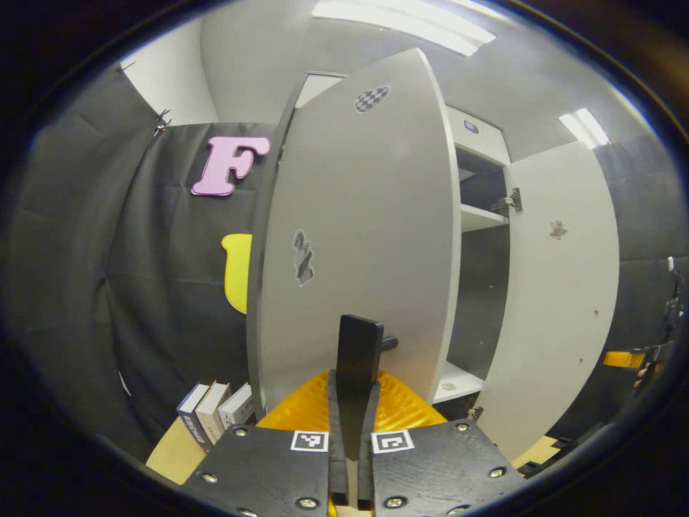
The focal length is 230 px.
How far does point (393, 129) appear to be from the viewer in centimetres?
17.8

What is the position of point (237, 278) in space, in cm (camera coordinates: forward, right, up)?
(73.5, -37.2, -8.0)

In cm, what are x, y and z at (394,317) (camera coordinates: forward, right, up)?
(15.7, 3.6, -4.8)

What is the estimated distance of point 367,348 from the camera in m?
0.12

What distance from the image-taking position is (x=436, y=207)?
14.6 centimetres

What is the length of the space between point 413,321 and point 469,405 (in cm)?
57.1

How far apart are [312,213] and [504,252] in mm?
461

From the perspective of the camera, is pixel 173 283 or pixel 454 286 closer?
pixel 454 286

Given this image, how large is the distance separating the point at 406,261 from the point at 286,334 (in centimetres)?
17.0

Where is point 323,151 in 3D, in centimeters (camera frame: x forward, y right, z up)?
(24.4, -2.6, 14.5)

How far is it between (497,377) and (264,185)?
0.65m

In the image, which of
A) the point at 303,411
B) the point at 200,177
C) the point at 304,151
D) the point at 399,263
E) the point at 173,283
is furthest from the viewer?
the point at 200,177

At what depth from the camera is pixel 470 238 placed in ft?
1.89

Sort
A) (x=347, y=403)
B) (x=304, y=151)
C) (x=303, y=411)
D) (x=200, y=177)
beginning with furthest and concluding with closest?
(x=200, y=177) → (x=304, y=151) → (x=347, y=403) → (x=303, y=411)

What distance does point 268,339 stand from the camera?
0.884 ft

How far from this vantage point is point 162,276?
64.7 cm

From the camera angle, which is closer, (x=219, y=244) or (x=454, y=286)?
(x=454, y=286)

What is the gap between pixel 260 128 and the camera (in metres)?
0.92

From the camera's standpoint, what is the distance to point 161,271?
2.126ft

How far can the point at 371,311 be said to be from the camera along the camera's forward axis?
170 mm

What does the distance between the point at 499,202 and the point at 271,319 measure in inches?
22.42

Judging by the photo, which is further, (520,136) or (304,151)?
(520,136)

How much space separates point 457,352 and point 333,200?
24.01 inches
